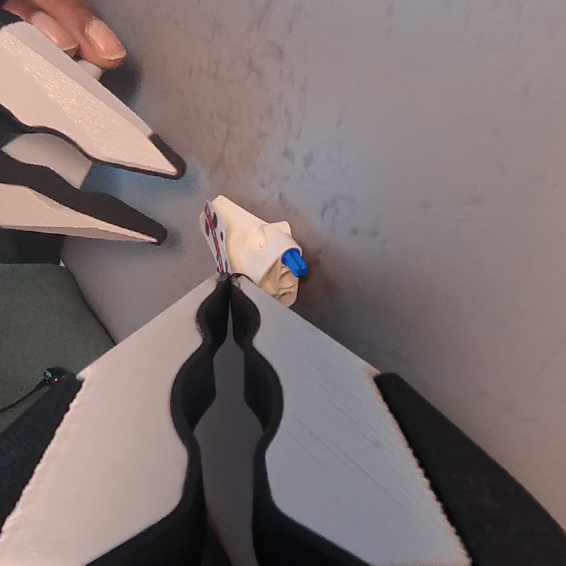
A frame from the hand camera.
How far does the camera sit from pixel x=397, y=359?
~5.3 inches
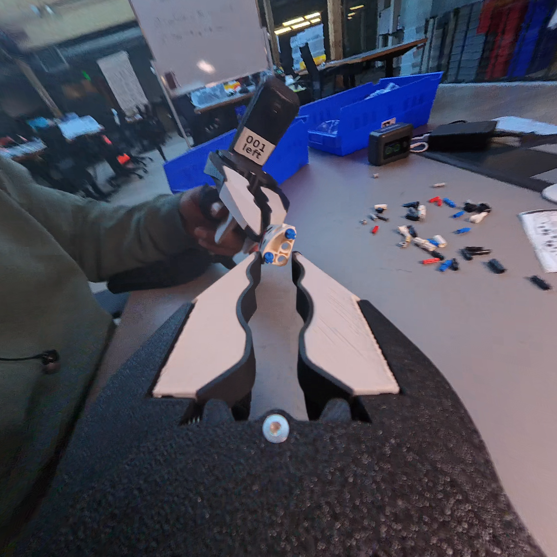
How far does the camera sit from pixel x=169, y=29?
~68.8 inches
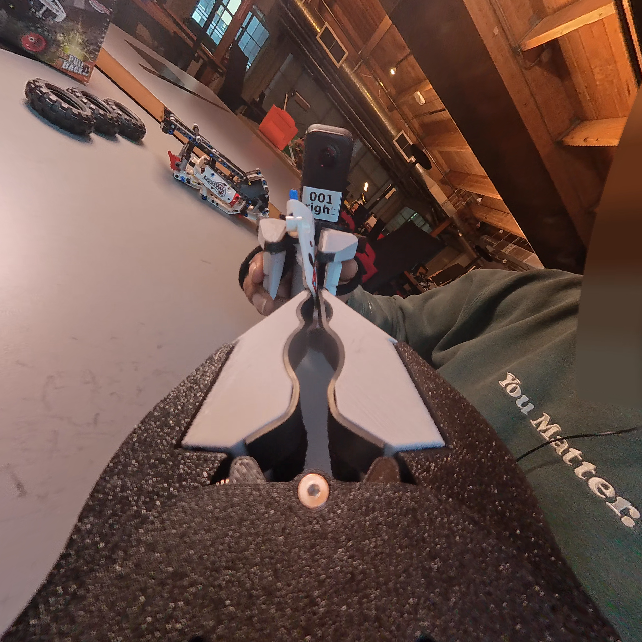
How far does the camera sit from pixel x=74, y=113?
~11.5 inches
